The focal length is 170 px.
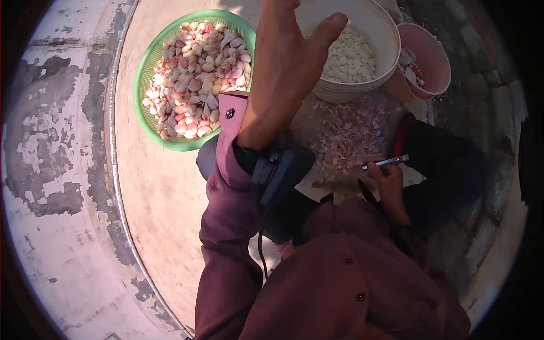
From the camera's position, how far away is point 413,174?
0.55 meters

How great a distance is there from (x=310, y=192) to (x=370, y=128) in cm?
36.7

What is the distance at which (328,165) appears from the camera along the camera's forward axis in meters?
0.68

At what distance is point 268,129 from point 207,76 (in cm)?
28.7

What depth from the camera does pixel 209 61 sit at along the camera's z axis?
343 mm

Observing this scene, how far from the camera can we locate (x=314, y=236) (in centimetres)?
33.9

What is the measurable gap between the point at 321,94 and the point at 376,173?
44.1 centimetres

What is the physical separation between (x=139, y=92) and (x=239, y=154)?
43.9 centimetres

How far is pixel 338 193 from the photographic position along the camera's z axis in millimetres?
689

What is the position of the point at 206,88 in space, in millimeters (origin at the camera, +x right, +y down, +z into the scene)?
(-131, -158, 332)

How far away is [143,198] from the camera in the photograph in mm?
1180

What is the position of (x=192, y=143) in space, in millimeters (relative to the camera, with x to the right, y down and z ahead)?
(-168, -40, 363)

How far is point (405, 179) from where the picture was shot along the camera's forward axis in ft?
1.91

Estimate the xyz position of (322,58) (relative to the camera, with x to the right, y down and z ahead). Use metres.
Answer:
(0.047, -0.087, 0.123)

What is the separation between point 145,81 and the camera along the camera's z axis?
14.80 inches

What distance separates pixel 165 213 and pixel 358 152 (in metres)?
1.28

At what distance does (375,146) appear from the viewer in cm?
59.7
